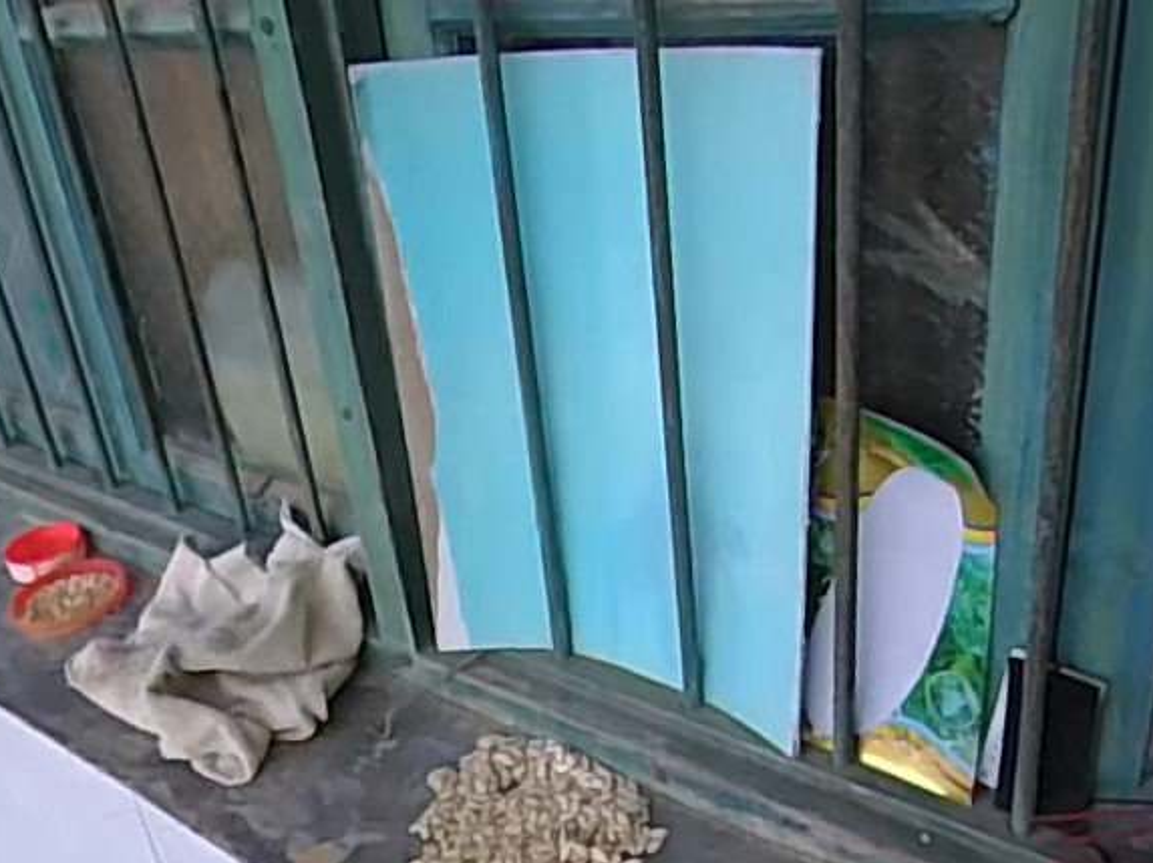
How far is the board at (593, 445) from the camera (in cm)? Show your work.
Edge pixels: (788, 48), (788, 754)
Physical span ≈ 40.9 cm
Span in pixels = 754 - 48 = 706 px
Focal length ≈ 1180 px
Distance = focal length · physical span / span in pixels = 1180 · 40.9 / 706 = 68.4 cm
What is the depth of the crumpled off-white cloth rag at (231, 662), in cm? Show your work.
Edge pixels: (360, 539), (160, 754)
Physical span ≈ 21.7 cm
Span in pixels = √((360 - 160)² + (754 - 539)²) = 294 px
Distance = focal length · physical span / span in pixels = 1180 · 21.7 / 294 = 87.1 cm
